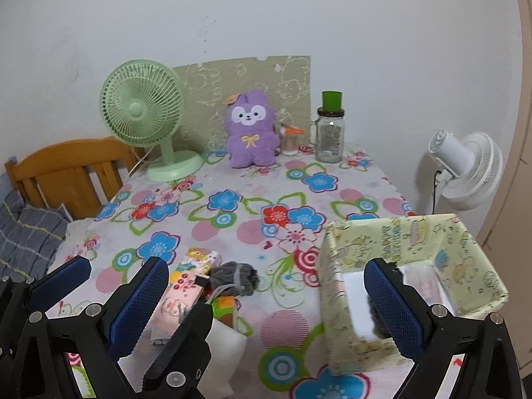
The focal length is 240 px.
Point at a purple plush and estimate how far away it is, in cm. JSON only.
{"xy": [253, 142], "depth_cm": 60.5}
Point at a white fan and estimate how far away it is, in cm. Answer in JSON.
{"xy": [465, 173], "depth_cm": 57.2}
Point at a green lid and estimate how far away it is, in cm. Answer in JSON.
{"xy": [330, 98], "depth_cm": 55.1}
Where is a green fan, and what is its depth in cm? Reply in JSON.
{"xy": [142, 102], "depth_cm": 44.6}
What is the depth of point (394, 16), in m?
0.511
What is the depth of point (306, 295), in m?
0.296
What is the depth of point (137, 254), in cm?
37.3
